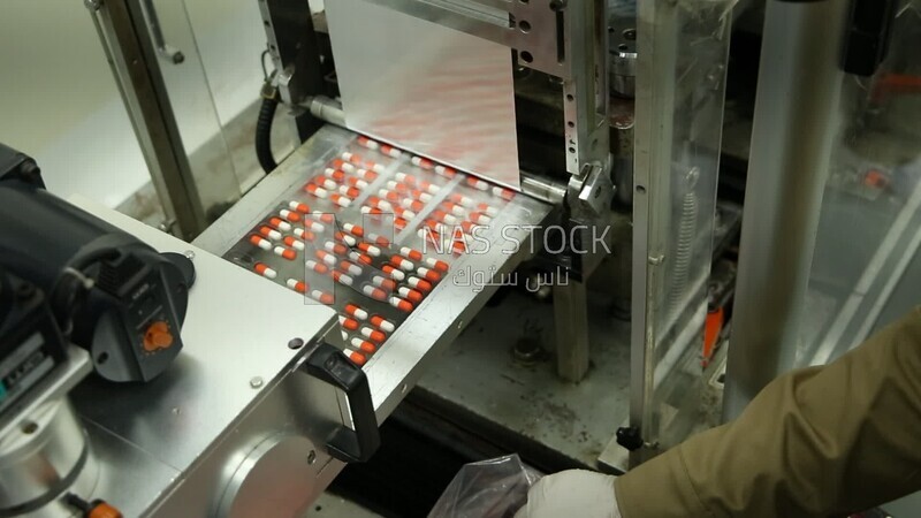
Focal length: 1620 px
[INFO] viewer distance to the black hose at pixel 266,132: 1.6 m
